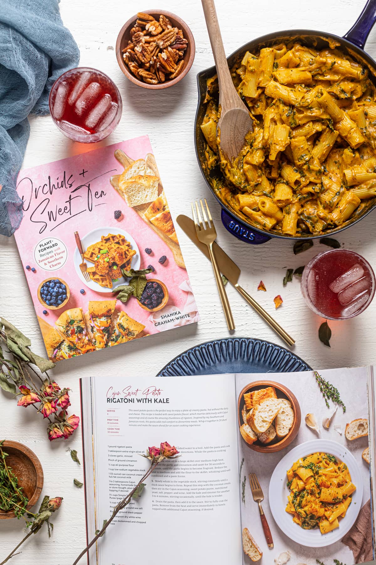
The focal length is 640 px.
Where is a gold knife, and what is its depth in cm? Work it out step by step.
Pixel: (232, 275)
Edges: (180, 215), (291, 345)
Span in the image = √((291 − 180)² + (345 − 215)²) = 171 px
Real span ≈ 23.3 cm
Distance = focal length × real span ÷ span in the image = 640 × 23.3 ÷ 171 = 87.2 cm
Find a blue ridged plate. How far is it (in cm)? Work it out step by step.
Pixel: (234, 358)
Edges: (158, 373), (304, 361)
Span in the image = √((304 − 158)² + (373 − 361)²) = 146 px
Real span ≈ 19.7 cm
Distance = focal length × real span ÷ span in the image = 640 × 19.7 ÷ 146 = 86.4 cm
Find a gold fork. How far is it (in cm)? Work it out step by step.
Pixel: (209, 240)
Edges: (195, 201), (232, 329)
Span in the image = √((232 − 195)² + (329 − 201)²) = 133 px
Real span ≈ 18.0 cm
Distance = focal length × real span ÷ span in the image = 640 × 18.0 ÷ 133 = 86.6 cm
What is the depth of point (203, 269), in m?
0.877
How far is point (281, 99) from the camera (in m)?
0.801
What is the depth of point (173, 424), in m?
0.845
